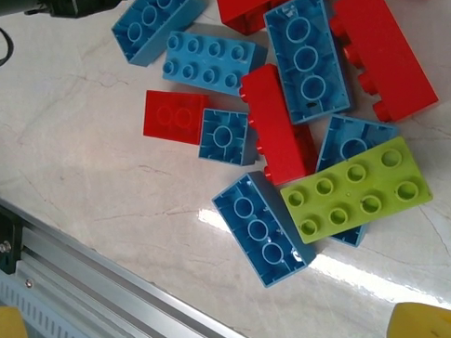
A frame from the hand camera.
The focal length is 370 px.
For alignment with the gripper, which side of the frame should the blue lego brick @ (x=250, y=205) be shifted toward?
(1) right
(2) left
2
If we want the gripper closer to the thin lime green lego @ (x=378, y=184), do we nudge it right or left?
(1) left
(2) right
2
